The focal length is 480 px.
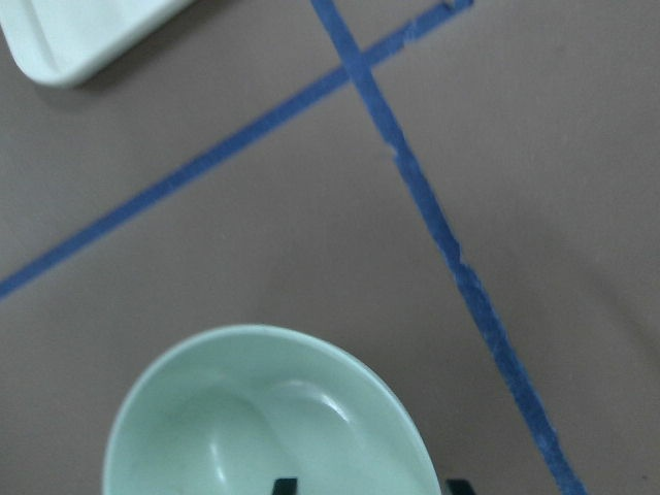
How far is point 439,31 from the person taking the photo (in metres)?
0.218

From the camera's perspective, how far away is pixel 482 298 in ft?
0.684

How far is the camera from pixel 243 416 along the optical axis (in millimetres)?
227

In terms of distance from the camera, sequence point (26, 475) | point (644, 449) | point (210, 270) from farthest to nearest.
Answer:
point (26, 475) > point (210, 270) > point (644, 449)

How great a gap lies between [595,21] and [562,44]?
0.016m

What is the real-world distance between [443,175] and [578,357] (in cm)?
9.5

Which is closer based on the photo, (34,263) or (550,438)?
(550,438)

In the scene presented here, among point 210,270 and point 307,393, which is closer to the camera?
point 307,393

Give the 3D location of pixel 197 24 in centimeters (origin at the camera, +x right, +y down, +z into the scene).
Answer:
(-7.1, -11.8, 25.3)

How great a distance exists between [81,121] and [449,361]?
237 mm

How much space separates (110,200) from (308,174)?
116 mm

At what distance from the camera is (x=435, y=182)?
0.708 feet

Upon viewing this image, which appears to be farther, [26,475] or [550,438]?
[26,475]

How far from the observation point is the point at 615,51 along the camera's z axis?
0.650 ft

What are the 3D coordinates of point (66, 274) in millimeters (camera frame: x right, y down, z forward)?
(-150, 16, 270)

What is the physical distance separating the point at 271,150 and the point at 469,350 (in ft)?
0.438

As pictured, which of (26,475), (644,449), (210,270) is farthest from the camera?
(26,475)

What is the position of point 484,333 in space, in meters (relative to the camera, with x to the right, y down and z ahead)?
(0.067, 0.038, 0.208)

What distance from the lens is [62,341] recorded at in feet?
0.885

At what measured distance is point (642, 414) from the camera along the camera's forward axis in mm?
190

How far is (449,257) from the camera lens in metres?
0.213

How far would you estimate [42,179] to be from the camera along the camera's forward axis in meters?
0.277

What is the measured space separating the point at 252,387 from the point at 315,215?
86mm
